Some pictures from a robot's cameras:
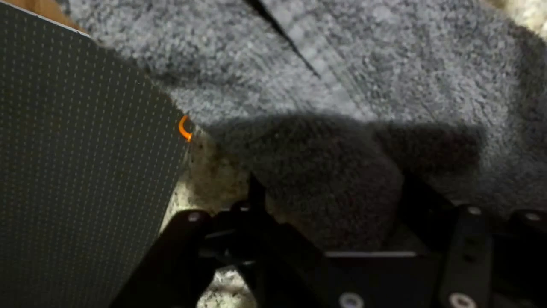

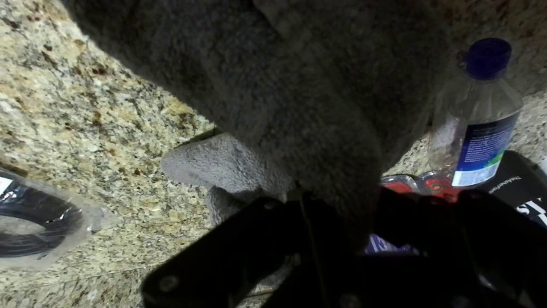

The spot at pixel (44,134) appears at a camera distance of 0.29 m.
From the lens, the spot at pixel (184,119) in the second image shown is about 0.31 m away.
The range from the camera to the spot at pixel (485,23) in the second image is 0.28 m.
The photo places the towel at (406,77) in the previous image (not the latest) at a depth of 0.13 m.
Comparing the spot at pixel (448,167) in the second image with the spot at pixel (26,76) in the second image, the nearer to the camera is the spot at pixel (26,76) in the second image.
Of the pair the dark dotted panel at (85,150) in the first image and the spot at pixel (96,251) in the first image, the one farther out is the spot at pixel (96,251) in the first image.
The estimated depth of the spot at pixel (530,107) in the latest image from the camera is 0.38 m.
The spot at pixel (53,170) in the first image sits 1.12 m from the camera.
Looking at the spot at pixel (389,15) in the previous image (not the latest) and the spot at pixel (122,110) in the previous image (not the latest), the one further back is the spot at pixel (122,110) in the previous image (not the latest).
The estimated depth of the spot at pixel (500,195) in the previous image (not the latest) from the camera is 0.14 m.
